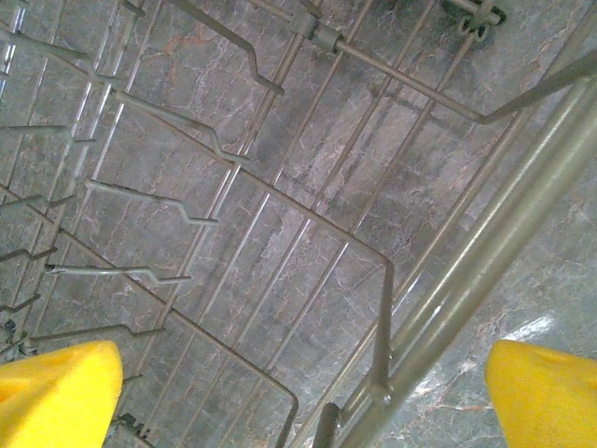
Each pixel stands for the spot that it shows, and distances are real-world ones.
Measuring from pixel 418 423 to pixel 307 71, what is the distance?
24.7 centimetres

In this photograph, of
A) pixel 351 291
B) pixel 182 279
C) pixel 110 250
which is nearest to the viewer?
pixel 351 291

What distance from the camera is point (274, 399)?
0.28 m

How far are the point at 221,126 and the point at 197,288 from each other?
12.3 cm

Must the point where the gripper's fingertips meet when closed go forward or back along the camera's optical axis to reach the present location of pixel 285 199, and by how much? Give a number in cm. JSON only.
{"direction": "forward", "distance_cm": 14.7}

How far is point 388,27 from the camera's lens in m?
0.22

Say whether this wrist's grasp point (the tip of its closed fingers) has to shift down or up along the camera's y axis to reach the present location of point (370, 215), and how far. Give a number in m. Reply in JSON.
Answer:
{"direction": "up", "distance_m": 0.039}

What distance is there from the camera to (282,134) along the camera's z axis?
24.6cm

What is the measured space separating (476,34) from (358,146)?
91 mm

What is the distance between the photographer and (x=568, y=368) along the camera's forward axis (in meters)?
0.07

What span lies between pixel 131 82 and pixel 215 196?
0.359ft

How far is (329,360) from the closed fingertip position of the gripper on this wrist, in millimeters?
178

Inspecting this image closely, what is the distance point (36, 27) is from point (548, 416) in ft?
1.28

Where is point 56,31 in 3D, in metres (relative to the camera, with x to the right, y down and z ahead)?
(-0.193, -0.149, 0.283)

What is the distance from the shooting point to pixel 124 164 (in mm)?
283

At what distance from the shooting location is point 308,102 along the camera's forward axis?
0.783ft

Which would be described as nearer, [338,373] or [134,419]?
[338,373]

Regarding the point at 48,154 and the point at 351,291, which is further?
the point at 48,154

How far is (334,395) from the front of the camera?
0.26 m

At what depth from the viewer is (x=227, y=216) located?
0.869 ft

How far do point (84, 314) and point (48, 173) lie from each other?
0.12 m

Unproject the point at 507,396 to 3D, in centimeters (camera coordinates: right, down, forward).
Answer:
(4.8, 4.1, 8.5)

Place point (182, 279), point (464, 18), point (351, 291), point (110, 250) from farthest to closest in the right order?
point (110, 250) → point (182, 279) → point (351, 291) → point (464, 18)

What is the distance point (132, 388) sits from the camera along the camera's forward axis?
12.24 inches

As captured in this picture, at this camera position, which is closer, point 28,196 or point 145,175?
point 145,175

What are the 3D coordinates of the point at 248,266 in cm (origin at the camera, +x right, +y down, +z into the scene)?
(-3.9, 3.3, 26.6)

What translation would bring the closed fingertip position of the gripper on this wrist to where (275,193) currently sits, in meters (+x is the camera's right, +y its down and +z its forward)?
(-0.018, -0.053, 0.149)
